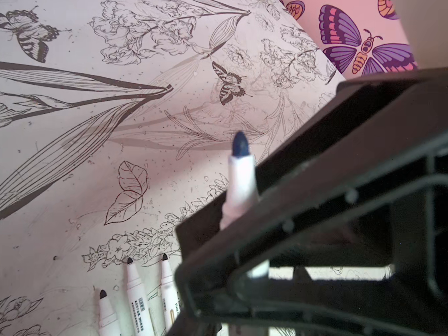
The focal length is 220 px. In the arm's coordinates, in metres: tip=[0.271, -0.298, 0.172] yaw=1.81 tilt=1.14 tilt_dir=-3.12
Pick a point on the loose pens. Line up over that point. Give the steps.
Loose pens: pixel (137, 308)
Where the gripper would land: (181, 306)
Error right in the image ≈ -0.039 m
Error up in the image ≈ -0.003 m
Image right, in the arm's axes = (cos(yaw), sin(yaw)) = (cos(1.81), sin(1.81)) = (-0.237, 0.972)
Image up, in the arm's axes = (-sin(yaw), cos(yaw)) = (-0.972, -0.237)
Move = error right * image right + error up * image up = -0.039 * (-0.237, 0.972) + (-0.003) * (-0.972, -0.237) = (0.012, -0.037) m
New position = tip + move = (0.271, -0.298) + (0.012, -0.037) = (0.283, -0.335) m
Length of the move = sqrt(0.012^2 + (-0.037)^2) = 0.039 m
Lined up before the move (within 0.02 m)? 0.039 >= 0.02, so no
